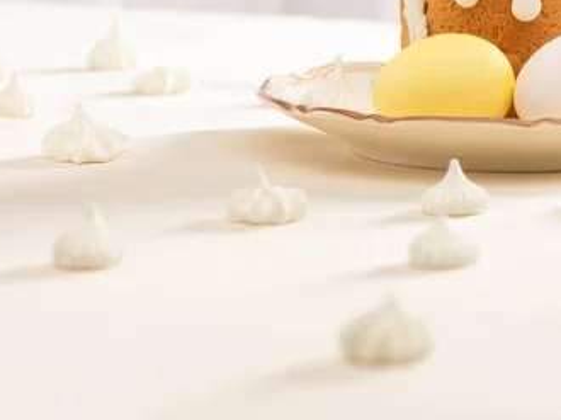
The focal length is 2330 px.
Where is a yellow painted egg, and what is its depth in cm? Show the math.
Position in the image: (446, 79)
Edge pixels: (373, 85), (512, 73)
Size in the image = √((512 - 373)² + (85 - 73)²) = 140 px
Physical size ≈ 5.6 cm
Distance = focal length × physical size / size in the image = 2330 × 5.6 / 140 = 93.2 cm
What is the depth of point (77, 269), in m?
0.775
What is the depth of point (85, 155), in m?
0.946
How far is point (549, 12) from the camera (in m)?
0.993
